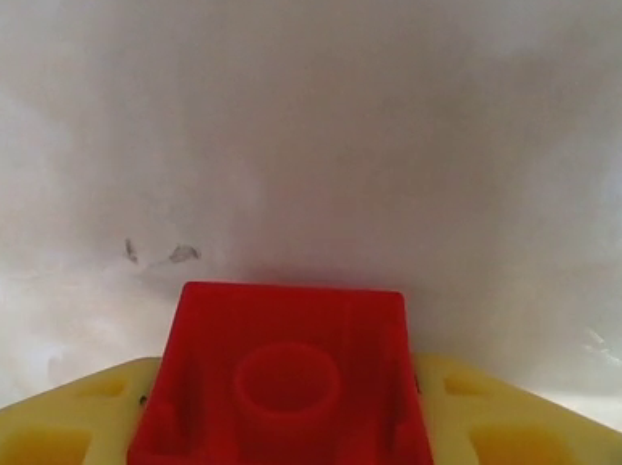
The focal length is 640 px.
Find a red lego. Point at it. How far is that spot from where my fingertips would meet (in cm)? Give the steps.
Where the fingertips would meet: at (283, 392), depth ≈ 9.3 cm
Red lego: at (281, 427), depth ≈ 7.0 cm
Forward = object depth - fingertip depth = 7.0 - 9.3 = -2.3 cm
Right of the fingertips ≈ 0.0 cm
Down from the fingertips ≈ -0.5 cm
Straight-line distance = √(forward² + right² + down²) = √((-2.3)² + 0.0² + (-0.5)²) = 2.4 cm
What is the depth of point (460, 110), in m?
0.083
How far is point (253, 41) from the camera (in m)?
0.087
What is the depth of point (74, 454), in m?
0.068
